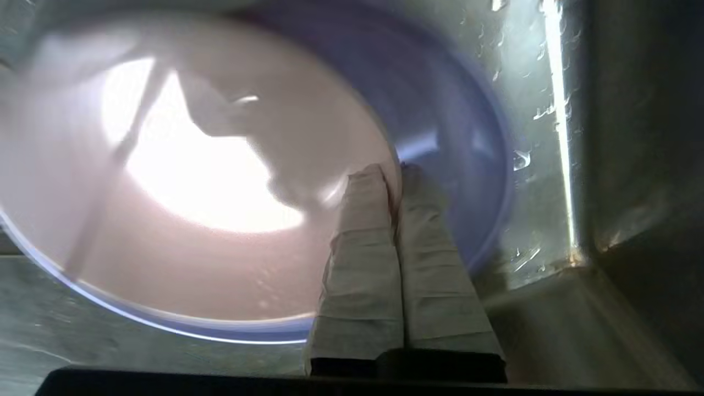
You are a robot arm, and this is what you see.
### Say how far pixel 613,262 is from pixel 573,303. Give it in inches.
Around 1.6 in.

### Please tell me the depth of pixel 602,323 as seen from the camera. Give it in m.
The depth is 0.237 m.

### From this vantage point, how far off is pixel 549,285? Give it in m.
Approximately 0.252 m.

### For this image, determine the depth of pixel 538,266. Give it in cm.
About 24.3 cm.

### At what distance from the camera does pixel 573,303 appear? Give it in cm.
Maybe 24.6 cm.

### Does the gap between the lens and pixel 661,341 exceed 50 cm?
no

